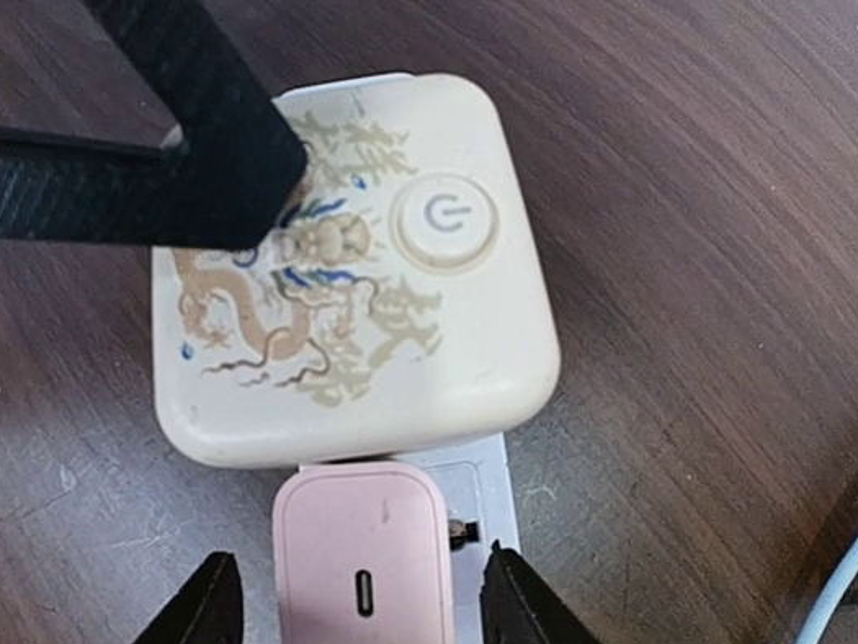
Find which of the cream dragon-printed cube socket and the pink plug is closer to the robot's fingertips. -> The pink plug is nearer.
